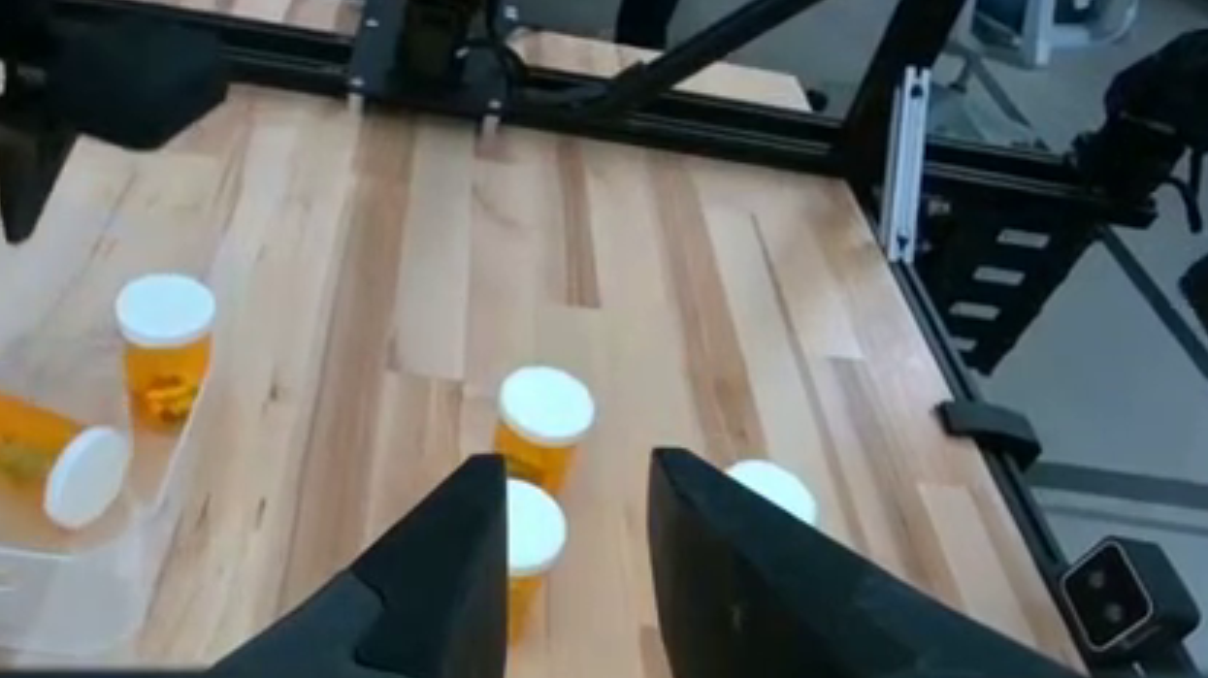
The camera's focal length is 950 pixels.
(1) After spinning the image a half circle, would the pill bottle @ (39, 455) lie left or right of centre?
Solution: right
(2) If the white cap @ (548, 411) were mistakenly moved to exactly where the pill bottle @ (39, 455) is, would it shift to the right or left?
Solution: left
